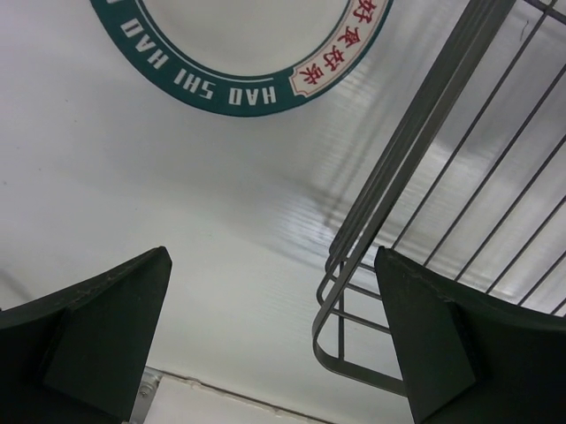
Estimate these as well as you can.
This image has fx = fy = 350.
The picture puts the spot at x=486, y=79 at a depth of 22.4 centimeters.
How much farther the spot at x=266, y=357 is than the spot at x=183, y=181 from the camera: 7.3 centimeters.
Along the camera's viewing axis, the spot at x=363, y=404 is 35.7 centimeters out.
